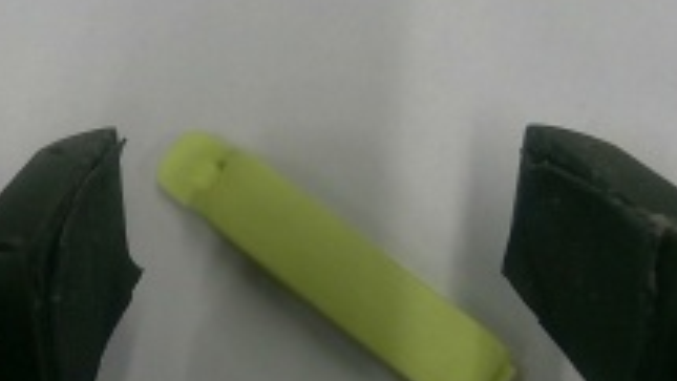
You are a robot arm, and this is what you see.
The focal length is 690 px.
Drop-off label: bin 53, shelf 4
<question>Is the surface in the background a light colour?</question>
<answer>Yes, light grey.</answer>
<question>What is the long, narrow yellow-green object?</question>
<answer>It looks like a plastic bag clip.</answer>
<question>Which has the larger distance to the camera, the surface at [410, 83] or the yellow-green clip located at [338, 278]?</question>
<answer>The surface at [410, 83]</answer>
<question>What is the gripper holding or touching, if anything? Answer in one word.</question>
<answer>Nothing</answer>
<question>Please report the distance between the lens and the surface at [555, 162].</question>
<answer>Roughly 88 millimetres</answer>
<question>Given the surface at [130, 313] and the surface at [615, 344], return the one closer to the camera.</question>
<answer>The surface at [615, 344]</answer>
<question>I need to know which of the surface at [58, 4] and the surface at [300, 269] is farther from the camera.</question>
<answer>The surface at [58, 4]</answer>
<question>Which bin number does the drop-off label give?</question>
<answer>The label gives bin 53.</answer>
